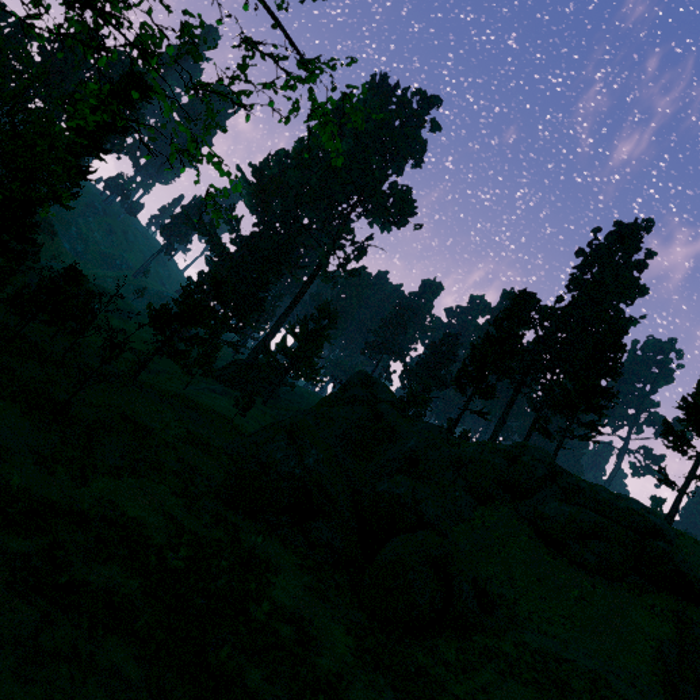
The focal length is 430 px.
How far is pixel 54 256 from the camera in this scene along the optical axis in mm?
73101

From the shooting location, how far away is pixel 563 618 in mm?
20659

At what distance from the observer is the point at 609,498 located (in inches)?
1015

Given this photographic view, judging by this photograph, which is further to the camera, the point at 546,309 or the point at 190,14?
the point at 546,309

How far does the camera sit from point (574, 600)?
853 inches

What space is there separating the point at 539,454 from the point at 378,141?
6451cm

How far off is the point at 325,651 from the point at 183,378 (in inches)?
1898

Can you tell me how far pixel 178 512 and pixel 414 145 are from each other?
231ft

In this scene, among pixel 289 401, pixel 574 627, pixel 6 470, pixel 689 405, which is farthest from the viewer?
pixel 289 401

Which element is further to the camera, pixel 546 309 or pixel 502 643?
pixel 546 309

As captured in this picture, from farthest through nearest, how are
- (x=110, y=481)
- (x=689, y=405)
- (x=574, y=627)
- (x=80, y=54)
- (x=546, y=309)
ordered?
(x=80, y=54) → (x=546, y=309) → (x=689, y=405) → (x=574, y=627) → (x=110, y=481)

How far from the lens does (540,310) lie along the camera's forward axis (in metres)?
59.7

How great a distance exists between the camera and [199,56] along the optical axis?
725 centimetres

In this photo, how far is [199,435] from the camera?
29815 millimetres

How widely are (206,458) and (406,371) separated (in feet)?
162

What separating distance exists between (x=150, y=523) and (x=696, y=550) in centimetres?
2771

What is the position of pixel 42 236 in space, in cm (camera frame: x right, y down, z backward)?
(-5594, -2071, -7520)

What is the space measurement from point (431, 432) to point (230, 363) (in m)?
37.5

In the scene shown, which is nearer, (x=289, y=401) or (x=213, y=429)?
(x=213, y=429)

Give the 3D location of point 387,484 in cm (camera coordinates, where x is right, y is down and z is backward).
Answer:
(180, 649, -2163)

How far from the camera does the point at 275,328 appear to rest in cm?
6724

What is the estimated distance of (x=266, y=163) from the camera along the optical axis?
7071cm

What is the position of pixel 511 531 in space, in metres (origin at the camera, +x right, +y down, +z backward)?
(9.20, 10.37, -25.99)
